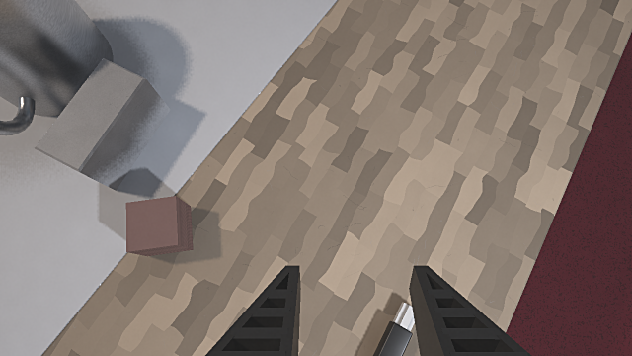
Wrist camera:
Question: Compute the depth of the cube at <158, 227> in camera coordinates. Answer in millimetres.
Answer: In camera coordinates, the cube at <158, 227> has a depth of 245 millimetres.

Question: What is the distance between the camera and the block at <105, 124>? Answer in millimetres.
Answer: The block at <105, 124> has a depth from the camera of 247 millimetres.

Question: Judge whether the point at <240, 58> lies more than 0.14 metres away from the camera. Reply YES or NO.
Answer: YES.

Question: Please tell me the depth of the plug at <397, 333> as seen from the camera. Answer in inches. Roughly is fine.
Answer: From the viewpoint of this photo, the plug at <397, 333> is 10 inches away.

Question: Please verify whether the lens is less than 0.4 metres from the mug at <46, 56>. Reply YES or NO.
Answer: YES.

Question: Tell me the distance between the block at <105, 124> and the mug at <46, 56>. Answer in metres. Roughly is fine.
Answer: The block at <105, 124> and the mug at <46, 56> sit about 0.06 metres from each other.

